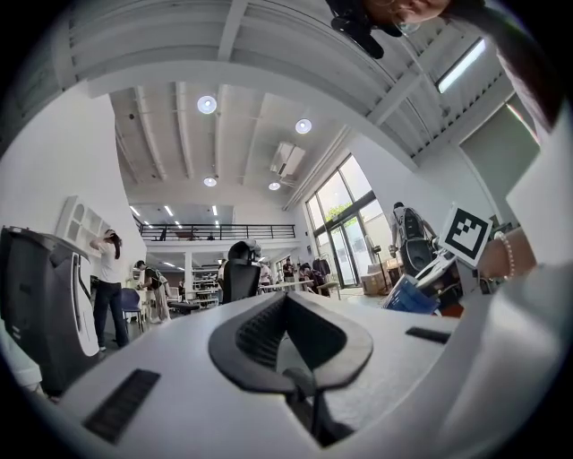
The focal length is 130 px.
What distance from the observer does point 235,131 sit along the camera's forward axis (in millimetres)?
4305

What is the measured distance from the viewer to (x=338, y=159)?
4.676m

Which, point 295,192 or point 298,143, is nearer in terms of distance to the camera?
point 298,143

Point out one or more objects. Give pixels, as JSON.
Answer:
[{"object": "blue cup", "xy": [409, 295]}]

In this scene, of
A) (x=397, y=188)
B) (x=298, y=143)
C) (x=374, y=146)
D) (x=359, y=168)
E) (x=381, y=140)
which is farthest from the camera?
(x=298, y=143)

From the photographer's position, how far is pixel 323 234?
236.51 inches

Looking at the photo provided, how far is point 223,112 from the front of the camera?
347.6 centimetres

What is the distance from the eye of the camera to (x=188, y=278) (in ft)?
15.003

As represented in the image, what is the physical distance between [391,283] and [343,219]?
2773 millimetres

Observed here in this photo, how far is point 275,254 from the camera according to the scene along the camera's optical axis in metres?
7.056

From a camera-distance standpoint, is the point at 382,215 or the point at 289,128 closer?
the point at 382,215

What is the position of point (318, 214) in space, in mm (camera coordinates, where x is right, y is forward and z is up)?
(1565, 6327, 636)

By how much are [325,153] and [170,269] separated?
9014 mm

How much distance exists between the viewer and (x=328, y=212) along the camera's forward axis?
5.709 metres

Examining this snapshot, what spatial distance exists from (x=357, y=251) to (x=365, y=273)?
2.682ft

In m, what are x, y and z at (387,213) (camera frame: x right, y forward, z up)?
(2.692, 3.076, 0.376)

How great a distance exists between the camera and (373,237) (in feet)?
12.473

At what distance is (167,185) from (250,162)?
4.301 m
